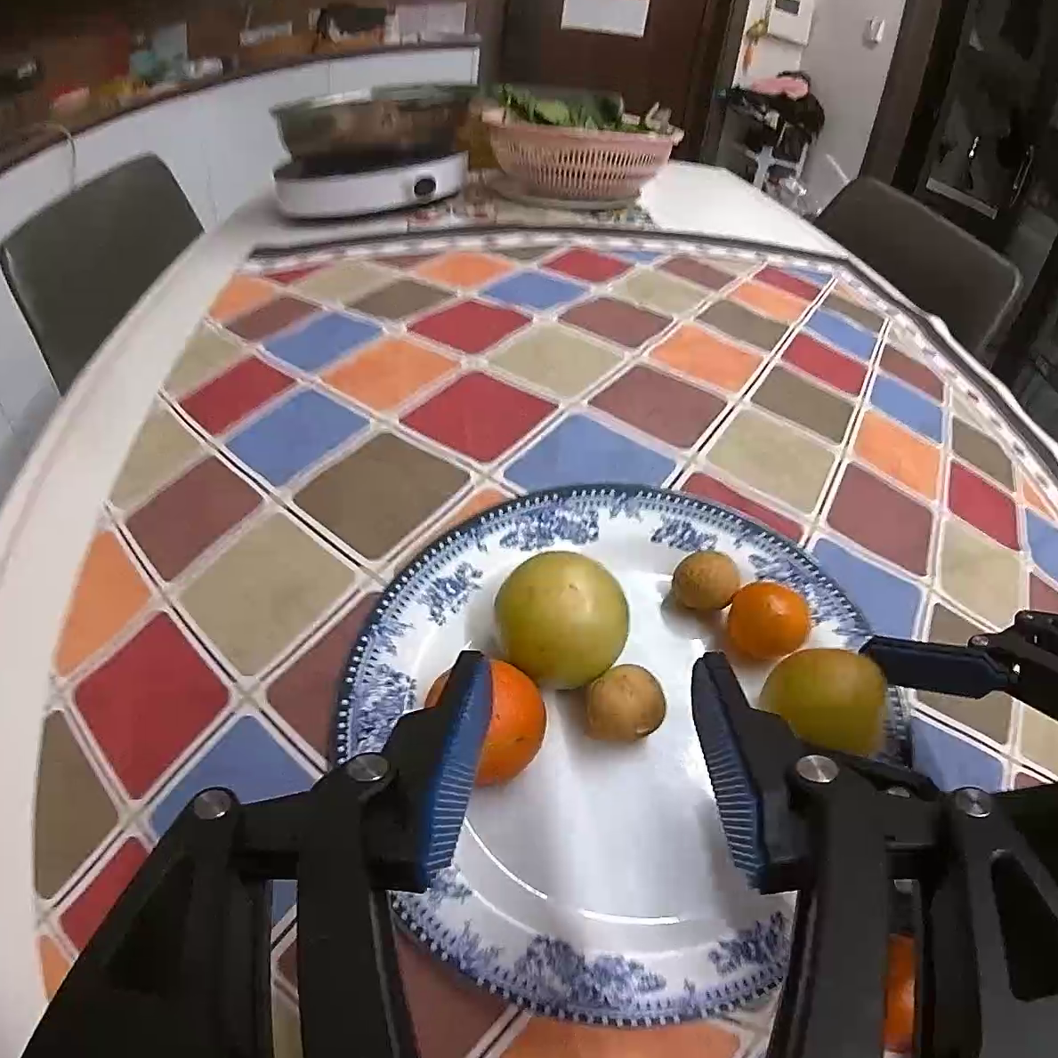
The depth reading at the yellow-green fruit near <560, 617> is 174 mm.
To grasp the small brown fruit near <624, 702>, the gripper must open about 27 mm.
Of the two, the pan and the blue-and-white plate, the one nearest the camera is the blue-and-white plate.
